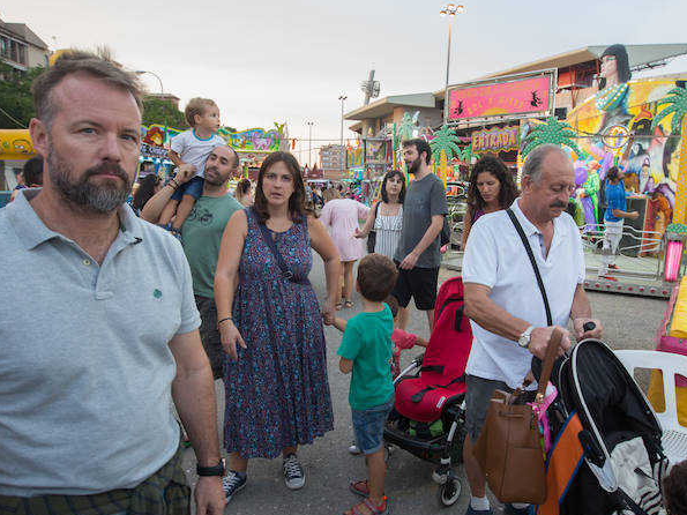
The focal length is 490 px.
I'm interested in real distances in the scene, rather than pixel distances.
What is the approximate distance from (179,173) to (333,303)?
139 cm

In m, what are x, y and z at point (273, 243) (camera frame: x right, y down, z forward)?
(-0.40, -0.08, 2.89)

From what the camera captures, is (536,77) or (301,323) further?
(536,77)

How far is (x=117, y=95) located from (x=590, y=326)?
203cm

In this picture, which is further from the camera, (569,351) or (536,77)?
(536,77)

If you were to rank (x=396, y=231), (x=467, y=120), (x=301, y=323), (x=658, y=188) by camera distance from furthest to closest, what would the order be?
(x=467, y=120) → (x=658, y=188) → (x=396, y=231) → (x=301, y=323)

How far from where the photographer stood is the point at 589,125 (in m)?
16.0

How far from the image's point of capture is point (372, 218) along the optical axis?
243 inches

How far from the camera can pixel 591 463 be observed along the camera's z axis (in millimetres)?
1727

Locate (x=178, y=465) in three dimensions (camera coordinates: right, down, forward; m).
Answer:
(-0.49, 0.63, 1.48)

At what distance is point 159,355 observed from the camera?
1.43 metres

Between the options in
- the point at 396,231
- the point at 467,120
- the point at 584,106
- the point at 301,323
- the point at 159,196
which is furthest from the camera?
the point at 467,120

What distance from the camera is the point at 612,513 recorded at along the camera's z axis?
1.70 metres

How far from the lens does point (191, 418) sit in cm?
165

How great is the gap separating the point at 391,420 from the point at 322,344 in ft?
2.37

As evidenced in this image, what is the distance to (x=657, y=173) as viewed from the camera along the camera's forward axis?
11.9 meters

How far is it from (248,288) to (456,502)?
1.82 meters

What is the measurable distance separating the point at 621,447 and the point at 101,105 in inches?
89.5

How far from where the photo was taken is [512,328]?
2128 mm

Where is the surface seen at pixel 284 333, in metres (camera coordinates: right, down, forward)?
(-0.34, 0.45, 2.88)

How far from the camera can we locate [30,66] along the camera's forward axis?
158 ft

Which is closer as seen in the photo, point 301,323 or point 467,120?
point 301,323

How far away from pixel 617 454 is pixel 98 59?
2.34 meters
